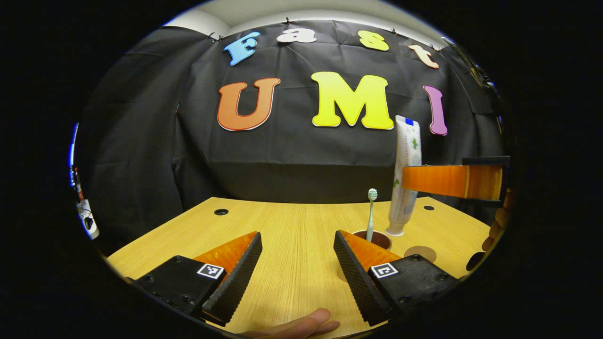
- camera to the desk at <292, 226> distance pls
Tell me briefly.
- It's 387 millimetres away.
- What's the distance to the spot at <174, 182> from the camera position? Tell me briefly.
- The depth is 531 millimetres.
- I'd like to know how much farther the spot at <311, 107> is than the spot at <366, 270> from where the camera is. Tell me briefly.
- The spot at <311, 107> is 466 millimetres farther back.
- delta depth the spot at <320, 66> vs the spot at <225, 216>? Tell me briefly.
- Depth difference is 92 millimetres.
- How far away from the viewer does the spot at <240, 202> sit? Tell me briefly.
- Close to 560 millimetres.
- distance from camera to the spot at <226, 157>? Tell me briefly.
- It's about 559 millimetres away.
